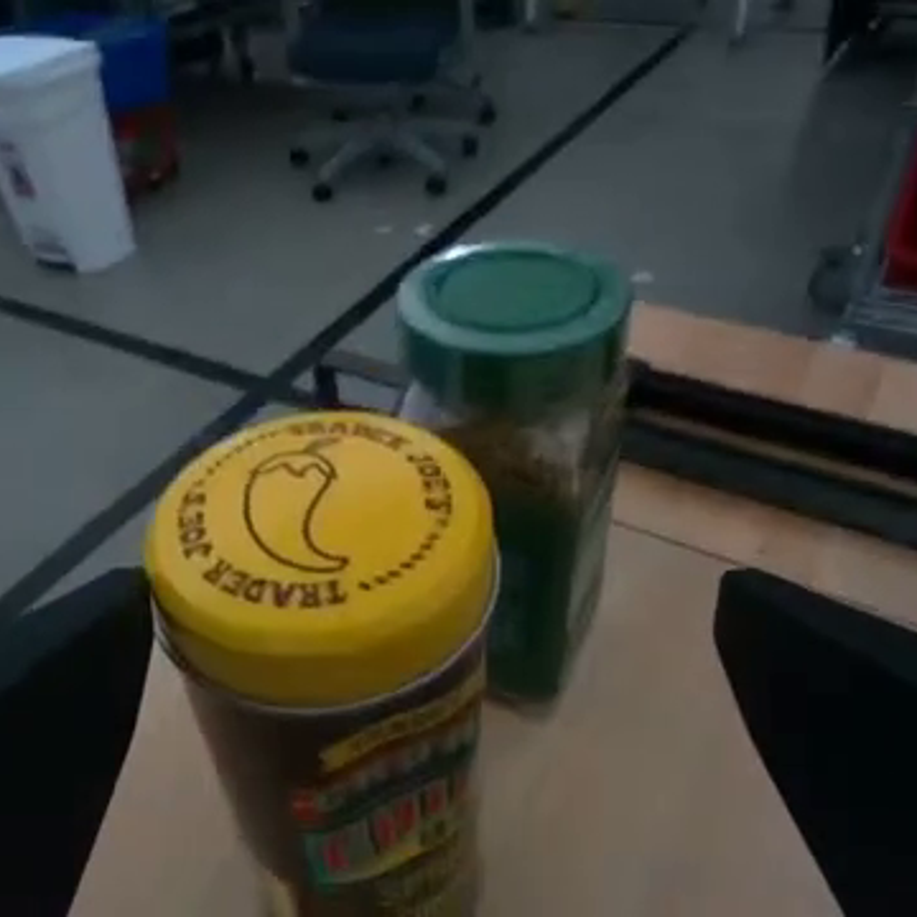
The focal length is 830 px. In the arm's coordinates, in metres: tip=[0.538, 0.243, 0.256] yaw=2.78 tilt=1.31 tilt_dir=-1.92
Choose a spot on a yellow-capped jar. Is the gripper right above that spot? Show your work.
Yellow-capped jar: at (319, 648)
Where the gripper would land: (440, 609)
Offset right in the picture ≈ -0.015 m
Offset up in the picture ≈ -0.013 m
Picture right, in the arm's axes = (cos(yaw), sin(yaw)) = (cos(2.78), sin(2.78)) = (-0.935, 0.354)
Picture up, in the arm's axes = (-sin(yaw), cos(yaw)) = (-0.354, -0.935)
Move = offset right * picture right + offset up * picture up = -0.015 * (-0.935, 0.354) + (-0.013) * (-0.354, -0.935) = (0.019, 0.007) m
Target = tip + move = (0.538, 0.243) + (0.019, 0.007) = (0.557, 0.250) m
Distance to move = sqrt(0.019^2 + 0.007^2) = 0.02025 m
Lined up (within 0.02 m)? 0.02025 >= 0.02, so no
